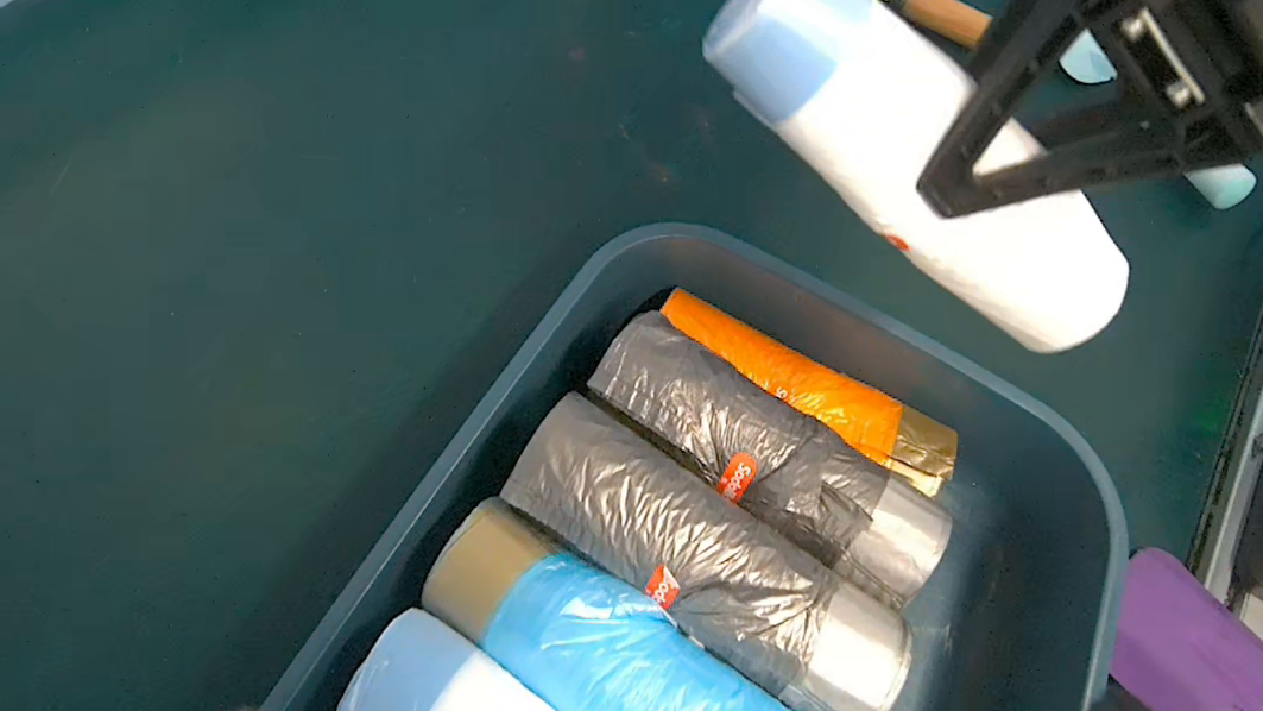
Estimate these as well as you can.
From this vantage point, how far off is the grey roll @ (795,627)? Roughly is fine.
27 cm
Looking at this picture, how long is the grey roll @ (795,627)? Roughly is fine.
15 cm
